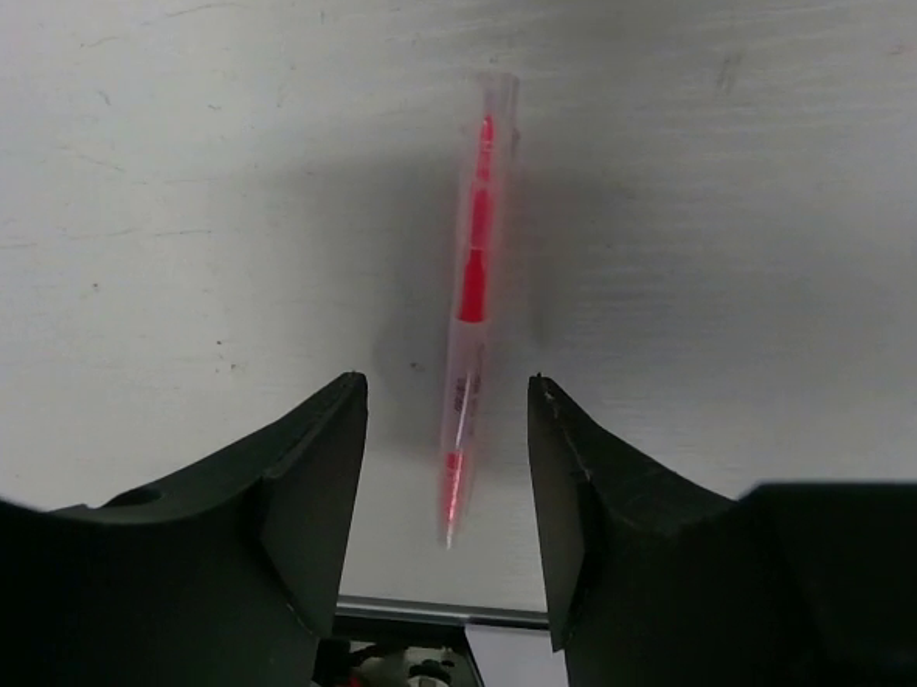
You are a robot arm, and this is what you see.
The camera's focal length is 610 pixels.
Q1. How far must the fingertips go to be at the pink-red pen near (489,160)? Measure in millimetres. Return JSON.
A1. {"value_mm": 57}

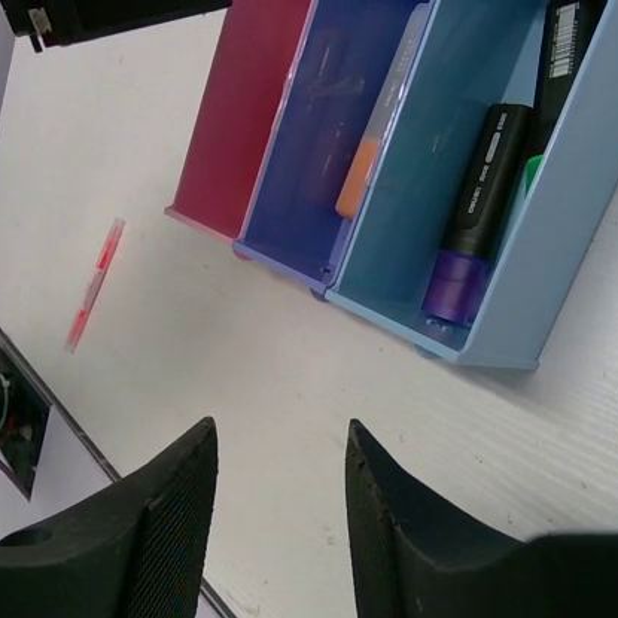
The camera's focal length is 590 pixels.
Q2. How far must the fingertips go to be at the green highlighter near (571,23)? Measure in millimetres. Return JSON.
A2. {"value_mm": 229}

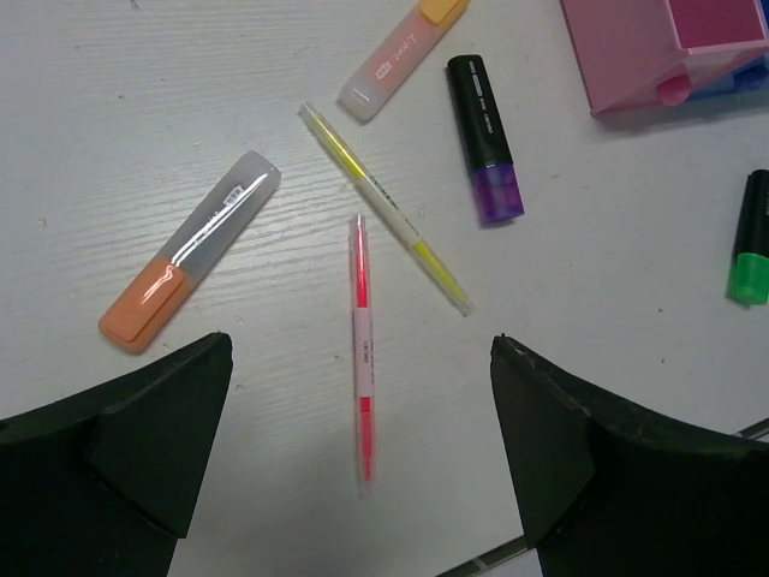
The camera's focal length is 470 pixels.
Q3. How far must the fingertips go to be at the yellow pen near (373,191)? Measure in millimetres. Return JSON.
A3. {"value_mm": 142}

